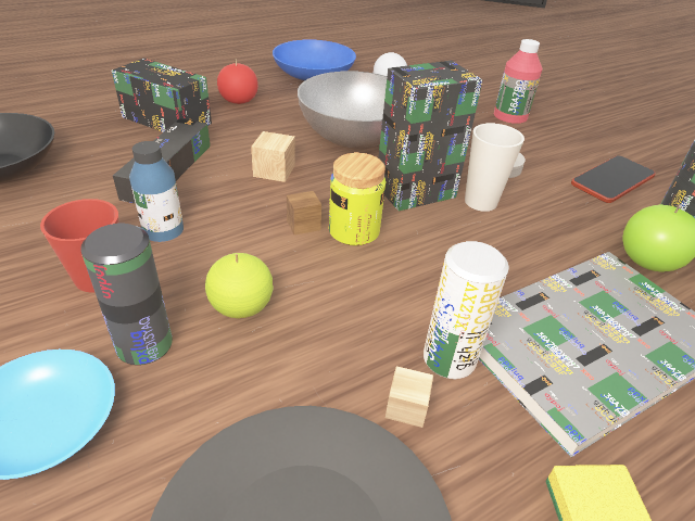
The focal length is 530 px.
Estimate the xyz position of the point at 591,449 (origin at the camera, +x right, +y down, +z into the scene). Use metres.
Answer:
(0.213, 0.166, 0.464)

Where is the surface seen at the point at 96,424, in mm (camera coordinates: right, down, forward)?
(-208, 136, 440)

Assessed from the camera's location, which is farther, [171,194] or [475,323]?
[171,194]

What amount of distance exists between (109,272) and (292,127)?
1.759 feet

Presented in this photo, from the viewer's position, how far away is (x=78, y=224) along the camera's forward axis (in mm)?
577

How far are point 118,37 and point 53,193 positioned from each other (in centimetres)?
63.0

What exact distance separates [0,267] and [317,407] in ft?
1.335

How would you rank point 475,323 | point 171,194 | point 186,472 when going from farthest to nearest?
point 171,194 > point 475,323 > point 186,472

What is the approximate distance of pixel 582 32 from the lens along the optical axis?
1413mm

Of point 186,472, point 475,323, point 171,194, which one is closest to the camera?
point 186,472

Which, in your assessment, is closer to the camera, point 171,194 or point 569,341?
point 569,341

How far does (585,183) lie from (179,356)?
2.052ft

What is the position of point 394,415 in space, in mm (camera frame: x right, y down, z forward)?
(42, 137, 470)

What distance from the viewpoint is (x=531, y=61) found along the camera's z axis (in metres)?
0.899

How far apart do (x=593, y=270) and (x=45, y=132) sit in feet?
2.521

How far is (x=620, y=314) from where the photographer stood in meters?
0.568

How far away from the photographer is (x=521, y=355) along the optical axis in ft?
1.693

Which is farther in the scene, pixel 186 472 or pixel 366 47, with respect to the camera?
pixel 366 47

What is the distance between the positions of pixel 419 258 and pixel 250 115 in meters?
0.450

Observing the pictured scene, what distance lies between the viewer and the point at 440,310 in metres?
0.471

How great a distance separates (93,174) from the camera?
2.470 feet

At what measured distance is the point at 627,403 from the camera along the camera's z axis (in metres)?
0.480

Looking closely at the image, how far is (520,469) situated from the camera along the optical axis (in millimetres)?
447
